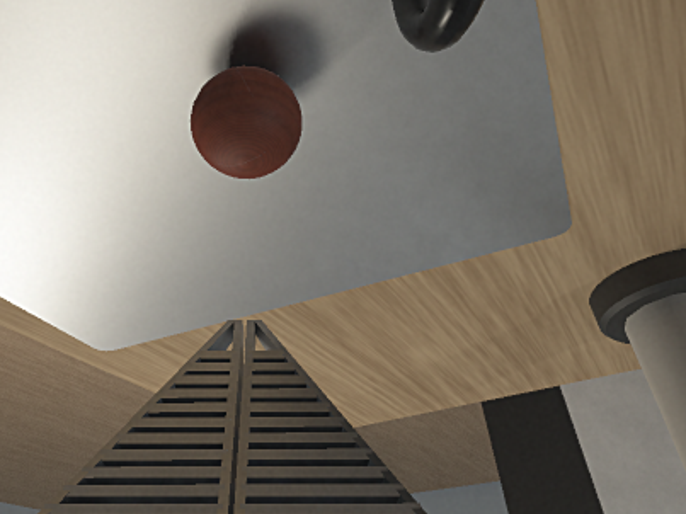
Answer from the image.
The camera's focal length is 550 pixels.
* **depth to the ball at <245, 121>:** 18cm
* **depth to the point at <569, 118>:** 25cm
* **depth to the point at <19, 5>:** 17cm
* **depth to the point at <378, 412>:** 56cm
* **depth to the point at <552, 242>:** 33cm
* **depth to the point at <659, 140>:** 27cm
